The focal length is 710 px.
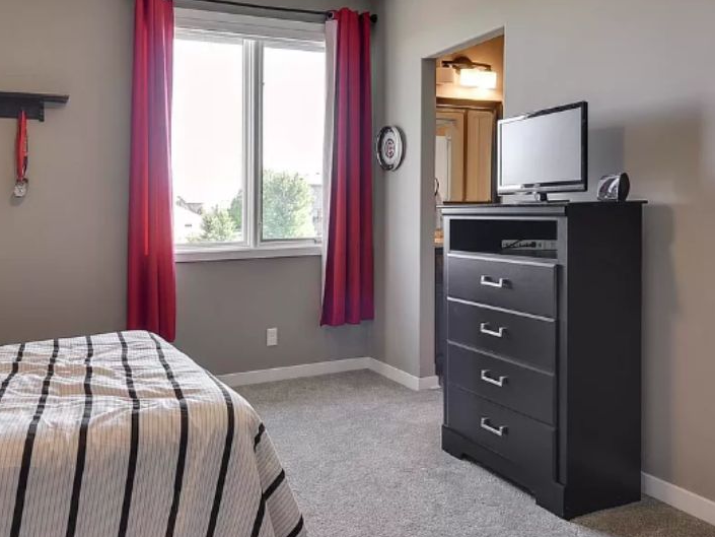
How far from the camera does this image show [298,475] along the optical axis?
300 centimetres

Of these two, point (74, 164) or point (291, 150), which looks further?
point (291, 150)

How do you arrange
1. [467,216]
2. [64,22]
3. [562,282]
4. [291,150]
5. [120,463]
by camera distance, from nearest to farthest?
[120,463] → [562,282] → [467,216] → [64,22] → [291,150]

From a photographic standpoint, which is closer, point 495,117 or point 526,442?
point 526,442

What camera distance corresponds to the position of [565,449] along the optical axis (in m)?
2.60

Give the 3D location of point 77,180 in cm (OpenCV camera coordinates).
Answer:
(-158, -50, 393)

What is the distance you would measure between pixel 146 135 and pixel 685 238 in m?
2.81

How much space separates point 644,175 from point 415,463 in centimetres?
153

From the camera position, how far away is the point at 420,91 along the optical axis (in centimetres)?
429

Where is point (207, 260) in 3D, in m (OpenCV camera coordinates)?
(-0.93, -0.05, 4.33)

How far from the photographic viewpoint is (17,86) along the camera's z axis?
12.3 feet

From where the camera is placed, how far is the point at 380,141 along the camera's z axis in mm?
4679

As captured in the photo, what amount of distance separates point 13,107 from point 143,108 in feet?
2.23

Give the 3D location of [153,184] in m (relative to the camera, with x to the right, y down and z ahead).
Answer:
(-1.17, -0.48, 4.01)

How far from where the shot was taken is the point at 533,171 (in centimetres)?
304

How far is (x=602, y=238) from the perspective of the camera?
8.78 ft

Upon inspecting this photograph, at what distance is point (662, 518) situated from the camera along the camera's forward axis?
2.62 meters

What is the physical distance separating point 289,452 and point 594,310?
151 centimetres

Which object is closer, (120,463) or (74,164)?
(120,463)

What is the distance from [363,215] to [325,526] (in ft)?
8.29

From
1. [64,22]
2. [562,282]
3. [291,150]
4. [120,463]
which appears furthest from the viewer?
[291,150]

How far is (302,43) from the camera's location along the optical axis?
459 centimetres

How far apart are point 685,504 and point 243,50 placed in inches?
136
